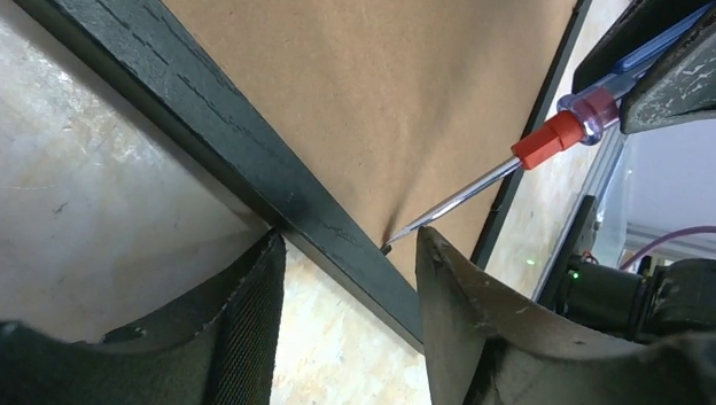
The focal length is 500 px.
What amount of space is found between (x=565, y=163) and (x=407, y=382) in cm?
25.2

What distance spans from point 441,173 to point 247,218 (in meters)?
0.105

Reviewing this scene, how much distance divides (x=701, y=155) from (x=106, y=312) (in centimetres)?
73.4

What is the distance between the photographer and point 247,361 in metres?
0.096

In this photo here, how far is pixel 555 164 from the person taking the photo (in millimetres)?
395

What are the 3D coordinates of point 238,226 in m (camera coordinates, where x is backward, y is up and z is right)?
(-0.139, -0.007, -0.034)

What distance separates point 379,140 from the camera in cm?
17.6

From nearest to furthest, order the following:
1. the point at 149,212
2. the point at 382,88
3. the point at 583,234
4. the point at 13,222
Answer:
1. the point at 13,222
2. the point at 149,212
3. the point at 382,88
4. the point at 583,234

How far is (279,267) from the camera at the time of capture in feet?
0.436

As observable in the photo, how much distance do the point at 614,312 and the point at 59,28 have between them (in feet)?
1.471

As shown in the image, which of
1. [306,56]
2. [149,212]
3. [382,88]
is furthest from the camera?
[382,88]

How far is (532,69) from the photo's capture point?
283mm

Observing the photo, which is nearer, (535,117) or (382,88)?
(382,88)

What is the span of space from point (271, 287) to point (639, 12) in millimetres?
161

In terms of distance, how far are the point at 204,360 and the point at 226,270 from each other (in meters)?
0.039

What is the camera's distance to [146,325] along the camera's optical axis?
3.09 inches

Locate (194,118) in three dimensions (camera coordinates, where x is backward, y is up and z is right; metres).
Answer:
(-0.111, 0.019, -0.037)

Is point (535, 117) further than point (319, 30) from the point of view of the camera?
Yes

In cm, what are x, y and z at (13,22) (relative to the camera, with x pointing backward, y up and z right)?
(-8.4, 3.2, -6.1)

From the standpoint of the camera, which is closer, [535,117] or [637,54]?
[637,54]

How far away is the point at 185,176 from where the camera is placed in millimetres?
121

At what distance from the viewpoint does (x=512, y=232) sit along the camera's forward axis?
0.339 metres

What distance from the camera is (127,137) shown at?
0.107 meters
